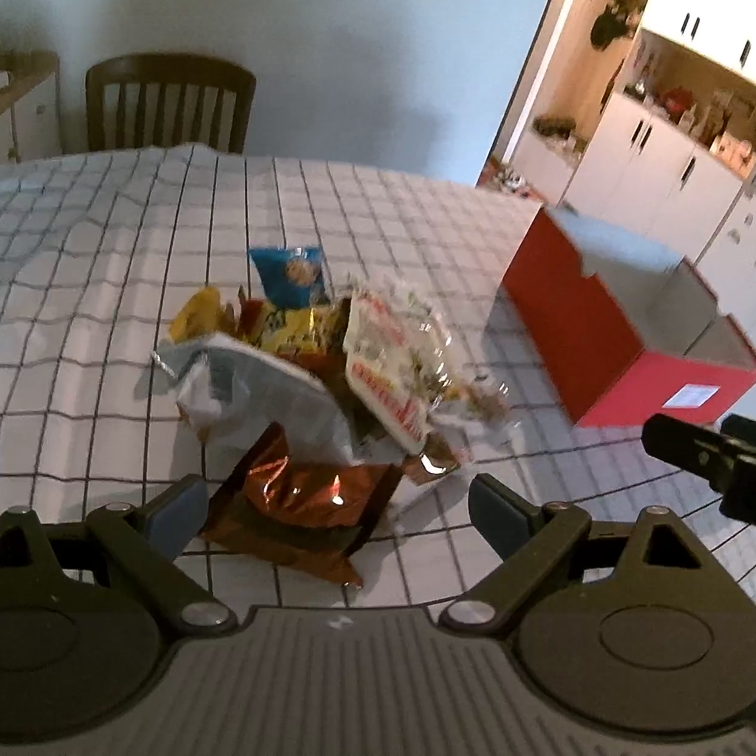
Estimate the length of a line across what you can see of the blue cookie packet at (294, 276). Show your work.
Actual span: about 4.9 cm
Opposite edges: (261, 279), (322, 274)
Span in the image = sqrt((322 - 261)^2 + (279 - 274)^2) = 61 px
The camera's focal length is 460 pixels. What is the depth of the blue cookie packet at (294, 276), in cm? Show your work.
Distance from the camera = focal length * actual span / span in the image = 460 * 4.9 / 61 = 37.0 cm
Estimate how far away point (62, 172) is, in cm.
45.8
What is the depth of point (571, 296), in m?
0.380
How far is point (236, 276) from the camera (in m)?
0.397
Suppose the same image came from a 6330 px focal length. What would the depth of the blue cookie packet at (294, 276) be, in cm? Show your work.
Distance from the camera = focal length * actual span / span in the image = 6330 * 4.9 / 61 = 508.5 cm
